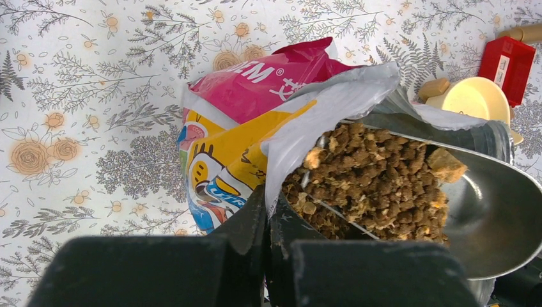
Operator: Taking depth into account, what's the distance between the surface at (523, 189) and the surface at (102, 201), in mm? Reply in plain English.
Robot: The Euclidean distance from the surface at (523, 189) to the surface at (102, 201) measures 429 millimetres.
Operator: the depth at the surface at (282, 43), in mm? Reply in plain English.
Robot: From the lens, the surface at (282, 43) is about 400 millimetres away.
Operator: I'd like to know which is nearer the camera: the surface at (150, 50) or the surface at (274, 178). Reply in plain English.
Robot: When the surface at (150, 50) and the surface at (274, 178) are compared by distance to the camera, the closer is the surface at (274, 178).
